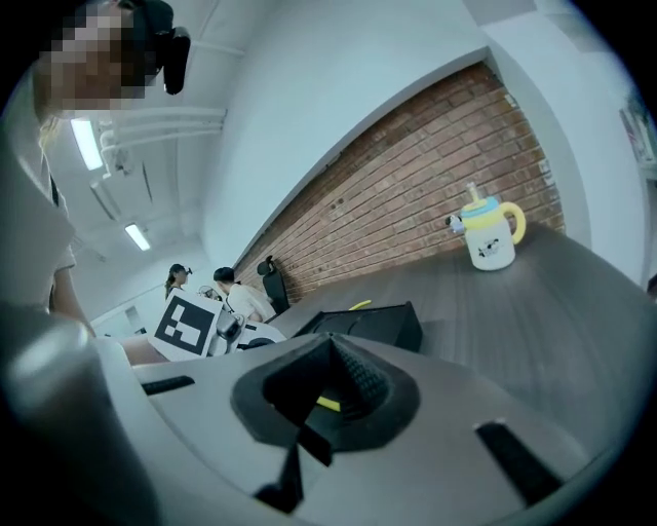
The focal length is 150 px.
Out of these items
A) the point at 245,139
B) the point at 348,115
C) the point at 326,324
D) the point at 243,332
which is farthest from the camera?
the point at 245,139

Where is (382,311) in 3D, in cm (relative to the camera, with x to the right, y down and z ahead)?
(9.8, 10.0, 27.2)

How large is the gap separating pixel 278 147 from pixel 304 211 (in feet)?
1.571

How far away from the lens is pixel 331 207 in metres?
0.963

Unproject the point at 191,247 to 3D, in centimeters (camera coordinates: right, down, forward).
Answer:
(-378.5, -30.5, 342.5)

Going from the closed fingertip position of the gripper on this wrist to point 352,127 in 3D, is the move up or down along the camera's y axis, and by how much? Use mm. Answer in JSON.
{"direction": "up", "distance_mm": 648}

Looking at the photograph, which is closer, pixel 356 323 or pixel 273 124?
pixel 356 323

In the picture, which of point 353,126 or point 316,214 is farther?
point 316,214

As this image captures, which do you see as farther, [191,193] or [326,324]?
[191,193]

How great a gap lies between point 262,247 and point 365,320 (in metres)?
1.687

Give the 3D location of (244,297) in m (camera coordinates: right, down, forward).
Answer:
(-0.656, 0.303, 1.096)

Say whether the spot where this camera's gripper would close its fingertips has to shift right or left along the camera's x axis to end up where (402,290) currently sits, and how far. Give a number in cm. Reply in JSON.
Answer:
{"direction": "right", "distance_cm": 23.5}

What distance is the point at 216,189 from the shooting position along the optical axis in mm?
1755

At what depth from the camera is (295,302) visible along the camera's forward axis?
5.530 ft

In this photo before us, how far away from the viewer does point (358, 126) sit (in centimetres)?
58.2

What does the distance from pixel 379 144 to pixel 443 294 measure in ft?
2.407

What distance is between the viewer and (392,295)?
45.6cm

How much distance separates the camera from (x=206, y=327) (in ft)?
0.478

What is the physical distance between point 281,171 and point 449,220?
100.0cm

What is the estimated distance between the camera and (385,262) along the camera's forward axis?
2.851ft

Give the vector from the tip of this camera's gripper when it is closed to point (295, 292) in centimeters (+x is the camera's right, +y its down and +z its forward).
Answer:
(-35.8, 30.7, 149.0)

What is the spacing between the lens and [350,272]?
3.469 ft

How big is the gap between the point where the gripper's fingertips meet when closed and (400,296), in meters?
0.389

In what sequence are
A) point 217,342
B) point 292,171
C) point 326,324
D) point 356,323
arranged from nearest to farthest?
point 217,342
point 356,323
point 326,324
point 292,171

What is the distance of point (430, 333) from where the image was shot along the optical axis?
241mm

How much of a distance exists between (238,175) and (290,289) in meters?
1.288

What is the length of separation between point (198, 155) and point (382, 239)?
270.8cm
